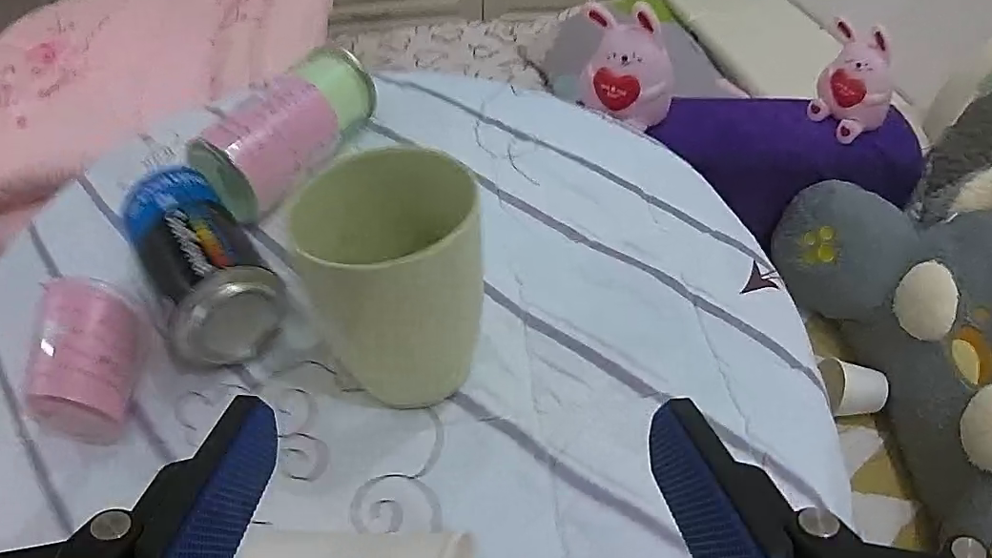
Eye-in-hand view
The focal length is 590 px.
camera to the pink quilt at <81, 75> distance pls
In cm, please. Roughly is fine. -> The pink quilt at <81, 75> sits about 91 cm away.
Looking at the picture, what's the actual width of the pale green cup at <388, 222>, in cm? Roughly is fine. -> Best guess: 7 cm.
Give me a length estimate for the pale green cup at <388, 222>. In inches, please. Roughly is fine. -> Probably 5 in.
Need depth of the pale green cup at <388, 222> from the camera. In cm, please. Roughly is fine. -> I'd estimate 27 cm.
